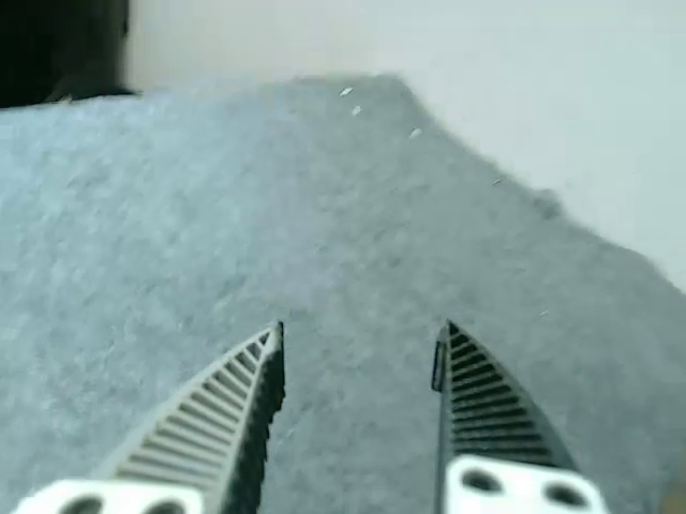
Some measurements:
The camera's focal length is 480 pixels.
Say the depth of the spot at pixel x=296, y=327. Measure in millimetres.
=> 251 millimetres.
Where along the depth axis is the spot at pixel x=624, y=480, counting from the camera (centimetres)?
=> 23.4 centimetres.
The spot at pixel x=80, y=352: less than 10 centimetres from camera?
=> No.
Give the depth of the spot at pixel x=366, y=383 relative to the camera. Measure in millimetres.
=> 238 millimetres.
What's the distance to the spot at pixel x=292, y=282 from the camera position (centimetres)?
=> 27.1 centimetres.
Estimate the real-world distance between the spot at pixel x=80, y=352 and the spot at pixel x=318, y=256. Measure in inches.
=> 5.2 inches.
